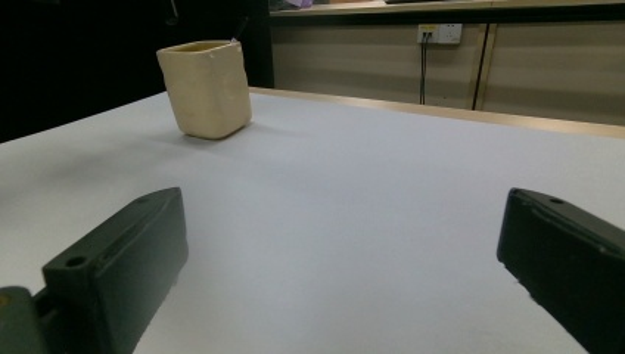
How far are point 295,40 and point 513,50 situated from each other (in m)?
0.990

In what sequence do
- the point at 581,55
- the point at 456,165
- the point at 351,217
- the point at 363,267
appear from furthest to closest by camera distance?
the point at 581,55 → the point at 456,165 → the point at 351,217 → the point at 363,267

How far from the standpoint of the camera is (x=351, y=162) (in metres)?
0.329

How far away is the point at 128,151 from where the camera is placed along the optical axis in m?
0.401

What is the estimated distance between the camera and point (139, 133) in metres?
0.454

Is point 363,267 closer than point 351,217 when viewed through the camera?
Yes

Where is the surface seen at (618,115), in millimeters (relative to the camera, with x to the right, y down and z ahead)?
(1139, -225, 1185)

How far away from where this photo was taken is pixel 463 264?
0.664 feet

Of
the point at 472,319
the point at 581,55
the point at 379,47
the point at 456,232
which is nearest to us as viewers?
the point at 472,319

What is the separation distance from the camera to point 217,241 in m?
0.242

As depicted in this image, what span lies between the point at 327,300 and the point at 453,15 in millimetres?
1041

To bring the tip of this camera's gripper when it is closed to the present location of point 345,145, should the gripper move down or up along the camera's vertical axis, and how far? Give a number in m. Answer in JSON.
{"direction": "up", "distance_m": 0.042}

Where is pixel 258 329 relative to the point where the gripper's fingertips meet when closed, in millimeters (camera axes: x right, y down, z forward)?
(-38, 78, 63)

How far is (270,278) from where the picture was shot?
20.7cm

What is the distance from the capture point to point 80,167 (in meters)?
0.372

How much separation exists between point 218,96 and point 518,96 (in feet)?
4.464

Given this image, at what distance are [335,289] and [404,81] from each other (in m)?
1.445

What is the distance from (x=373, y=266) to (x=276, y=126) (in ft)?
0.901

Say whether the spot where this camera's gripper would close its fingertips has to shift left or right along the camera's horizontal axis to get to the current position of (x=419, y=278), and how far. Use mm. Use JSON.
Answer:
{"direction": "right", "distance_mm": 57}

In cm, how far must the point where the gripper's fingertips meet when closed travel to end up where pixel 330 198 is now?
16.7

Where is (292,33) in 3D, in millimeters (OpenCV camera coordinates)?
(-100, -738, 1648)

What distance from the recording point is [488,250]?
211 millimetres

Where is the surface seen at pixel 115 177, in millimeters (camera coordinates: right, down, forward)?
(-210, 1, 341)

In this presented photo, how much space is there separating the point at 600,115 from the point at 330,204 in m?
1.454

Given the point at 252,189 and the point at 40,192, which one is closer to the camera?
the point at 252,189

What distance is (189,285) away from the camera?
0.206 m

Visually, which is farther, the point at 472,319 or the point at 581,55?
the point at 581,55
